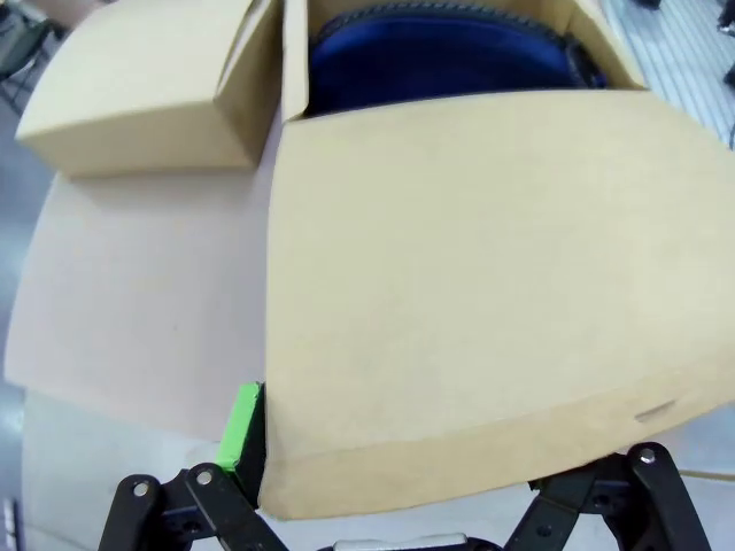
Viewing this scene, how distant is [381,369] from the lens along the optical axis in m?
0.139

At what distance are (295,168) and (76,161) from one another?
0.901ft

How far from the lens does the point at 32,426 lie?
108.1 centimetres

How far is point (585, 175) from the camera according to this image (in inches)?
6.82

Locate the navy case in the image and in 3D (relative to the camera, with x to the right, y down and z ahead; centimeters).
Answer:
[436, 59], at (4.6, -14.9, 24.8)

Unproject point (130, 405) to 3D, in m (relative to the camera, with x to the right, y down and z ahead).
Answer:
(-0.183, 0.095, 0.275)

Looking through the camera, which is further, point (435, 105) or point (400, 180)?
point (435, 105)

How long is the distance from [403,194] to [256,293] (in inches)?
5.99

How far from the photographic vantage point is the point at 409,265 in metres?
0.161

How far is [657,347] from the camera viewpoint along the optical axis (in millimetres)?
126

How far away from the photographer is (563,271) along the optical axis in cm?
15.0

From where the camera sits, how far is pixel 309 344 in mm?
148

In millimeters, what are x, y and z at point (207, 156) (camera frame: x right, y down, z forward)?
(-128, -100, 305)

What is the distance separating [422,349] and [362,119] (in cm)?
13.4

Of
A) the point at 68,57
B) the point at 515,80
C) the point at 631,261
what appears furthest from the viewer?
the point at 68,57

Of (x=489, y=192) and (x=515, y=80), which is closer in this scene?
(x=489, y=192)

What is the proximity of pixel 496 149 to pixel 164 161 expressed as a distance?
0.268 meters

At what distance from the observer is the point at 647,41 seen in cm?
50.4
